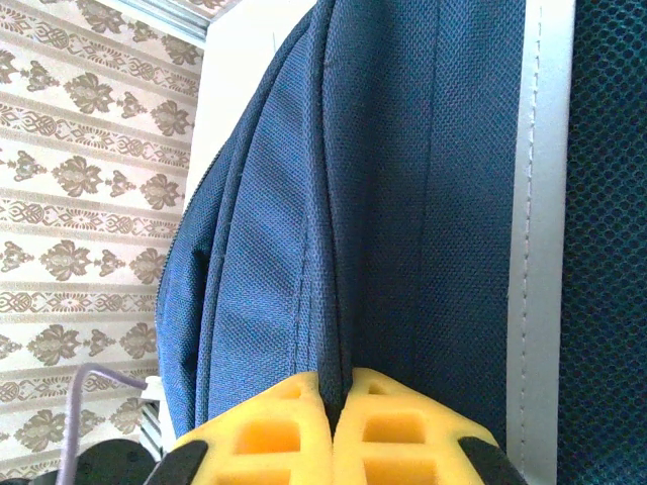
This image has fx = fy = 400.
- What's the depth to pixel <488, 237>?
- about 9.6 cm
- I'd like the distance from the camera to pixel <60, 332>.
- about 64.8 cm
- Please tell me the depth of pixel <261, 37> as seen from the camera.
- about 55.5 cm
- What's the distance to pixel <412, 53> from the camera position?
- about 10.4 cm
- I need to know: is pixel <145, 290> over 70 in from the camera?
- no
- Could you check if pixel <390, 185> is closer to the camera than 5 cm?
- no
